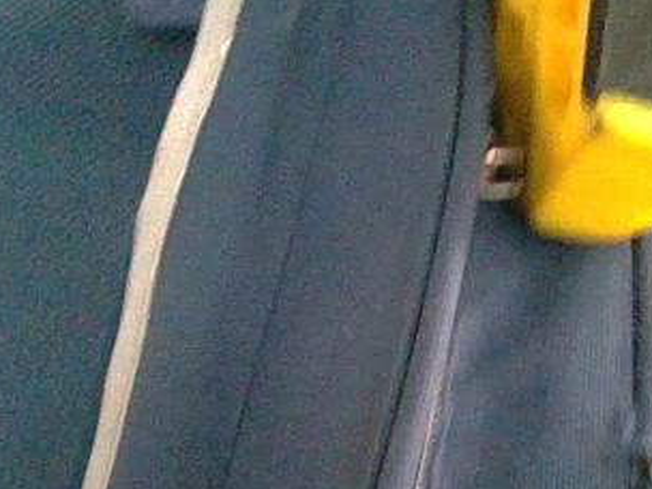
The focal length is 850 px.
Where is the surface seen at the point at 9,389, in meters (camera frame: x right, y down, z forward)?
(-0.056, 0.026, 0.149)

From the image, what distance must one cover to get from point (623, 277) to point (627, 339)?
1.1cm

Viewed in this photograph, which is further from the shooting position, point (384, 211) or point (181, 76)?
point (181, 76)

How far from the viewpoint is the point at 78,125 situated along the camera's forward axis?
0.16m

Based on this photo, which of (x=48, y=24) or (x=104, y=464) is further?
(x=48, y=24)

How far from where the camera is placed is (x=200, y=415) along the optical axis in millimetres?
133

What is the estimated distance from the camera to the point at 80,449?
0.14 m

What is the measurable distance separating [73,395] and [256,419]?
0.121ft

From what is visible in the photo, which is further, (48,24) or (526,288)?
(48,24)

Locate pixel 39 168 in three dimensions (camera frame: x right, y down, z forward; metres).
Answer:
(-0.054, -0.014, 0.163)

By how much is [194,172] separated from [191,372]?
36 millimetres

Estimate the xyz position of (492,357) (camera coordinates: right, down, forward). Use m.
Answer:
(0.028, 0.019, 0.140)

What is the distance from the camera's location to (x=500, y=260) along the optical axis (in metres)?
0.14

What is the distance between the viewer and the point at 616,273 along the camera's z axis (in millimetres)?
145

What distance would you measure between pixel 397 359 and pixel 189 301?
0.128ft

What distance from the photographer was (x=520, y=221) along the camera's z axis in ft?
0.48

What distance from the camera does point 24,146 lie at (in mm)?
166

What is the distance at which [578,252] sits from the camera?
146 millimetres

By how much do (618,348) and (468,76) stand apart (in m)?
0.05

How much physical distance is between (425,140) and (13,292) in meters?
0.08

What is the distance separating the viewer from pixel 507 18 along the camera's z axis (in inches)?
5.62
